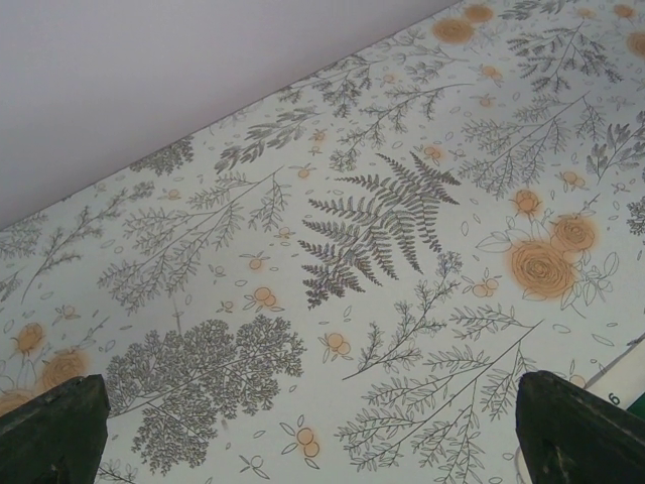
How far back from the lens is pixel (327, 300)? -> roughly 30.1 cm
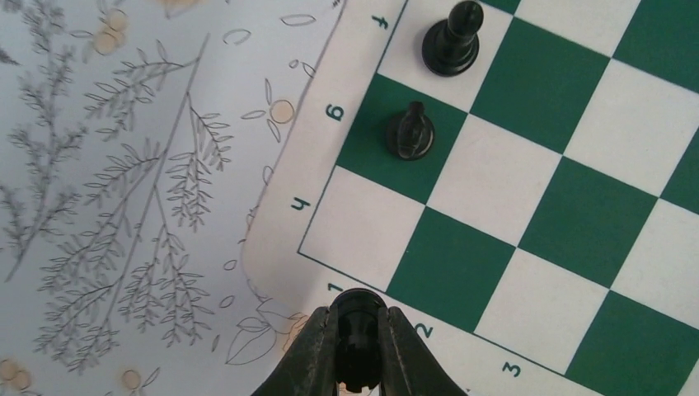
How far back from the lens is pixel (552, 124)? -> roughly 12.7 cm
